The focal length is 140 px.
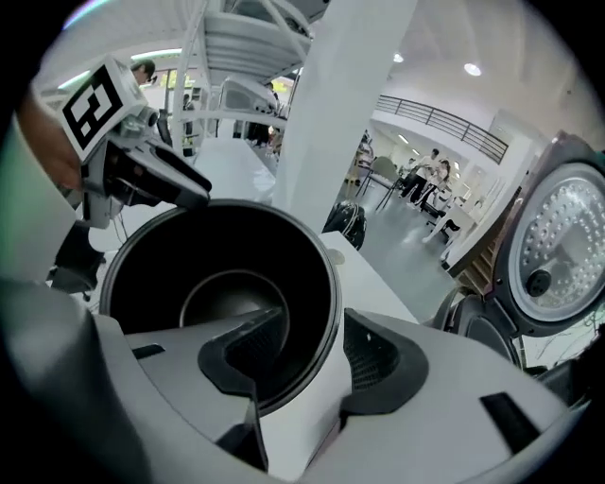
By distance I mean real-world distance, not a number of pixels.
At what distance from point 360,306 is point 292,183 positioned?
492 mm

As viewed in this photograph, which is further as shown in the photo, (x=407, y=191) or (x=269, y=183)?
(x=407, y=191)

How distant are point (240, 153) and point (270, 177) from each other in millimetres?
741

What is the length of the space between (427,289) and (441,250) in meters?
1.275

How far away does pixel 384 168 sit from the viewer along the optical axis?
5.976ft

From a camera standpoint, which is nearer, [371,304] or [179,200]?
[179,200]

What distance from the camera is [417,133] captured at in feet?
11.554

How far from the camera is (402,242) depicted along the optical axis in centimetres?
179.1

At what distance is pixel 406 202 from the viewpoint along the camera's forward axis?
3188mm

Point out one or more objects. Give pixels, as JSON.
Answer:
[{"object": "pot", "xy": [218, 275]}]

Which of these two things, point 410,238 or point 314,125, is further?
point 410,238

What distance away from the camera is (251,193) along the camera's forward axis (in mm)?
820

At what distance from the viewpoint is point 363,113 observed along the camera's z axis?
16.63 inches

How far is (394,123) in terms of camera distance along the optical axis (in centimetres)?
402.3

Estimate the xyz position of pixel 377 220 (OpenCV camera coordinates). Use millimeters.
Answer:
(1038, -309, 2034)

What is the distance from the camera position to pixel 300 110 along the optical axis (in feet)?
1.388

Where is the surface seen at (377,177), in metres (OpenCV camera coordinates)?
(1.071, -1.000, 2.002)

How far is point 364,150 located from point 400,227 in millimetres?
1506
